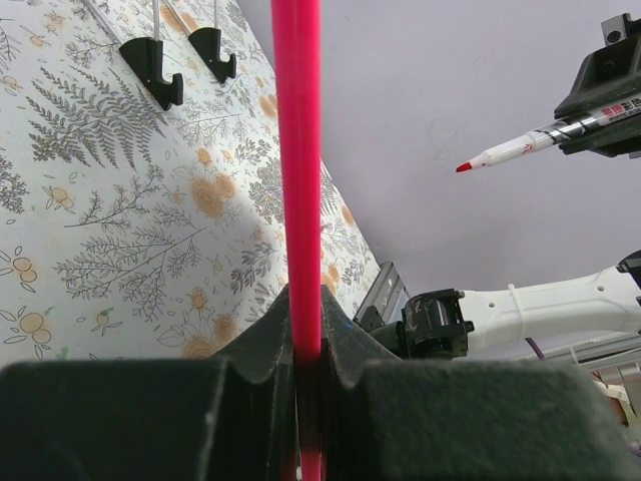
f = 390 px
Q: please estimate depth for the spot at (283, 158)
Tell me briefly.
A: Approximately 6.2 centimeters.
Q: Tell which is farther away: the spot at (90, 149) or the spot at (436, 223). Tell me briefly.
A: I'd go with the spot at (436, 223).
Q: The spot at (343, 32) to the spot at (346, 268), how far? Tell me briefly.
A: About 42.7 centimeters apart.
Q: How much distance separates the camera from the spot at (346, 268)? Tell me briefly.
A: Depth: 63.4 centimeters.
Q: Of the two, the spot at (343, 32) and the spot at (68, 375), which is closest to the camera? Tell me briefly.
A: That's the spot at (68, 375).
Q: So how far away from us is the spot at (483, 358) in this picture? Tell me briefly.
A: The depth is 77.8 centimeters.
